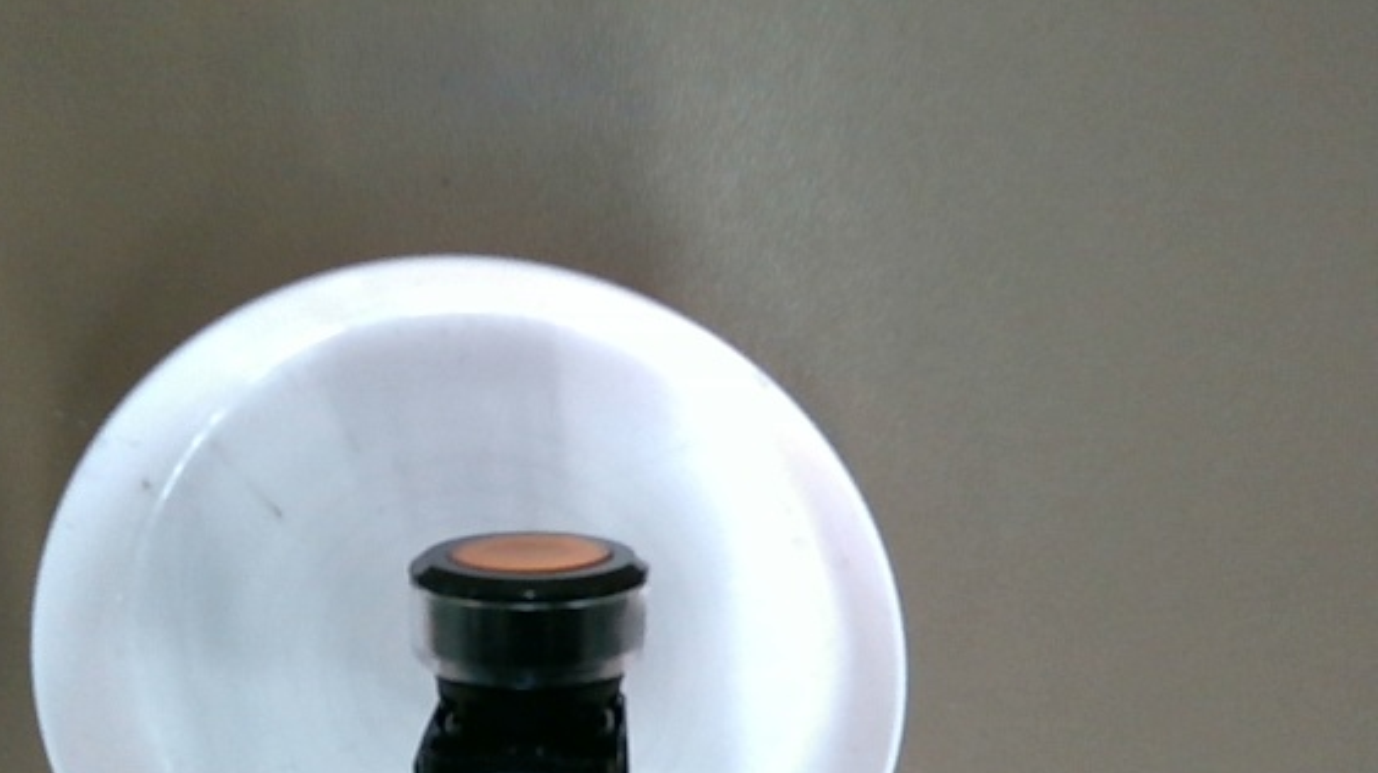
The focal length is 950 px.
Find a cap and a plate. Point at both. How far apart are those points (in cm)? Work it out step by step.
Cap: pixel (529, 561), depth ≈ 14.0 cm
Plate: pixel (228, 647), depth ≈ 21.3 cm
Gap in the image plane ≈ 7.7 cm
Depth gap = 21.3 − 14.0 = 7.3 cm
Straight-line distance = √(gap in the image plane² + depth gap²) = √(7.7² + 7.3²) = 10.6 cm
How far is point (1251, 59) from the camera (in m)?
0.185
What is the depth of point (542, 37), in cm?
18.5
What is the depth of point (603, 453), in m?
0.200
